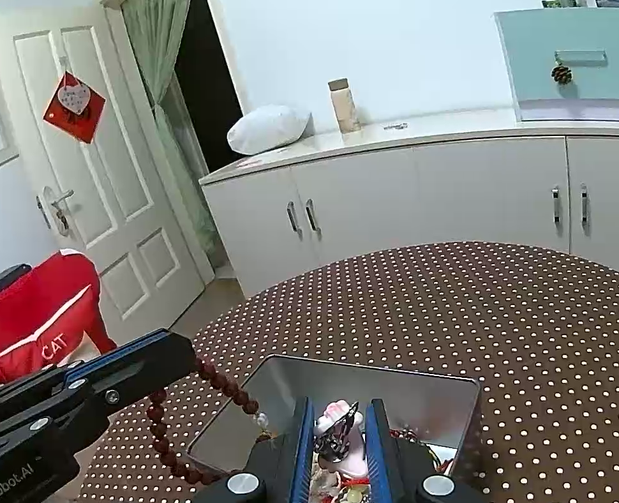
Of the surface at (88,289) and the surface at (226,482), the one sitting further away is the surface at (88,289).
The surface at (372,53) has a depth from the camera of 1.29 meters.
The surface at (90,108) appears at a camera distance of 1.76 meters.
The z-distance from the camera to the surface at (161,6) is 1.81 meters.
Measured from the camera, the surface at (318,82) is 1.46 meters away.
